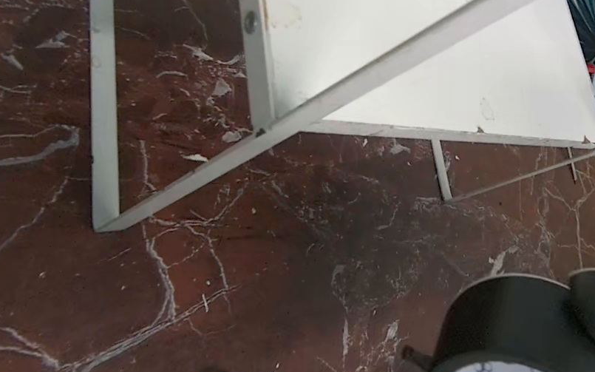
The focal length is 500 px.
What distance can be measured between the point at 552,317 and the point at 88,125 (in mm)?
253

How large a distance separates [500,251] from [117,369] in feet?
1.16

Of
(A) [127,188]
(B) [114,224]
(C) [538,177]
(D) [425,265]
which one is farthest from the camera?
(C) [538,177]

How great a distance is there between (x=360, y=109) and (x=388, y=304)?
0.24 metres

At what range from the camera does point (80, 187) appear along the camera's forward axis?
0.975ft

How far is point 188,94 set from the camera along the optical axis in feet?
1.12

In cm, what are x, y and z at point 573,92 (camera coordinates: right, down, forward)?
(19.7, -6.0, 31.7)

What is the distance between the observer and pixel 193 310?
12.38 inches

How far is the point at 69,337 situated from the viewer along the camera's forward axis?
282mm

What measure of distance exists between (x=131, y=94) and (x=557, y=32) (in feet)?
0.95

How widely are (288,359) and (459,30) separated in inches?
10.53

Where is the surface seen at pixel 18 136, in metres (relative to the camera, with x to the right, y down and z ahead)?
(-0.131, -0.026, 0.287)

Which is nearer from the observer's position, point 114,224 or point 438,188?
point 114,224

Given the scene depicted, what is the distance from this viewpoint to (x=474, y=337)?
195 millimetres

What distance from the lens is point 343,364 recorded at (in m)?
0.36

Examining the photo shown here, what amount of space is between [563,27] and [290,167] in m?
0.23

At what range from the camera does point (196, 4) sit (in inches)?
14.12

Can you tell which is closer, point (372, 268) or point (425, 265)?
point (372, 268)

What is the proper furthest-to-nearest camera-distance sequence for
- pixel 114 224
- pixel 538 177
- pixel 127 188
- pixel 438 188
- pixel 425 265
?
pixel 538 177
pixel 438 188
pixel 425 265
pixel 127 188
pixel 114 224

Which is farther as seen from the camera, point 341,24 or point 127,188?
point 127,188

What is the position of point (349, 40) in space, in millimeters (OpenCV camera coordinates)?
(21, -54, 195)

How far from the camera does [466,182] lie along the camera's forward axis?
0.48 metres

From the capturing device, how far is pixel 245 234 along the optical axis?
1.121 feet
